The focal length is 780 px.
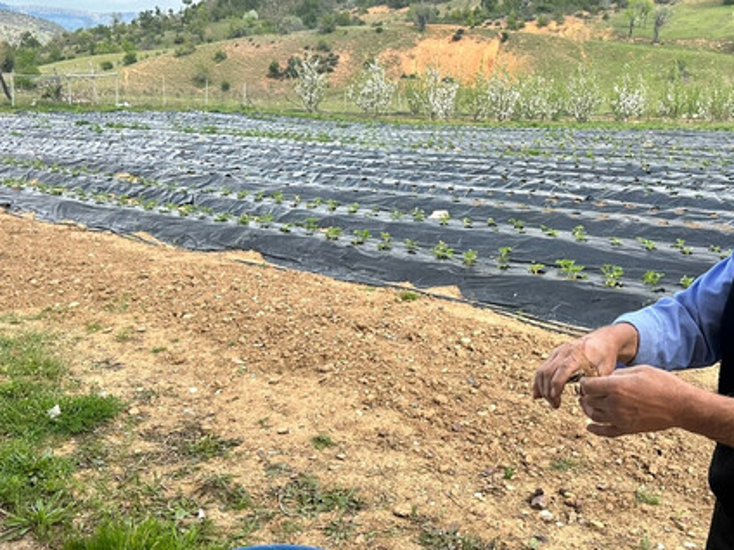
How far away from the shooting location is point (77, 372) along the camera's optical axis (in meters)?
5.37

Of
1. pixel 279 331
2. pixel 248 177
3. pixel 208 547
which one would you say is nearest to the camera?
pixel 208 547

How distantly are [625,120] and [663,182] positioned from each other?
22.3 m

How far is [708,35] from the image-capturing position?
66.1 m

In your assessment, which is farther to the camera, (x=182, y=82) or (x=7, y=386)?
(x=182, y=82)

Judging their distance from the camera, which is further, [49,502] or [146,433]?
[146,433]

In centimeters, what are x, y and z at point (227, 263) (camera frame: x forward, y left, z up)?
(801, 137, 11)

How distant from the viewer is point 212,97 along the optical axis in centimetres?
5279

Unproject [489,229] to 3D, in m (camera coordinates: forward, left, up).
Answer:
(9.56, -1.51, 0.57)

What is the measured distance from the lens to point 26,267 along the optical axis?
310 inches

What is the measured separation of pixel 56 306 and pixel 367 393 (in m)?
3.27

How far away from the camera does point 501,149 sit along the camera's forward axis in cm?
1825

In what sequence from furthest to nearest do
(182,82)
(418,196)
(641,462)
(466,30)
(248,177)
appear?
(466,30) → (182,82) → (248,177) → (418,196) → (641,462)

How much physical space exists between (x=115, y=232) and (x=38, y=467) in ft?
22.2

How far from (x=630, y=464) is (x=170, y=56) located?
60.6m

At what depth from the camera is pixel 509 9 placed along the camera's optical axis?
78014 mm

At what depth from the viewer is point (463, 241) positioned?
29.8ft

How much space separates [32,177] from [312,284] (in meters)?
9.07

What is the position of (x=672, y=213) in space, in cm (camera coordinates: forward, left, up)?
(1023, -413, 83)

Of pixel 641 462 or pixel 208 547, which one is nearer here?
pixel 208 547

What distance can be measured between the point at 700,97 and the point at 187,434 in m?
34.7

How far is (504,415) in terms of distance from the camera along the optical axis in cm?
443

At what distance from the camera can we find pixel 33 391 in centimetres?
501
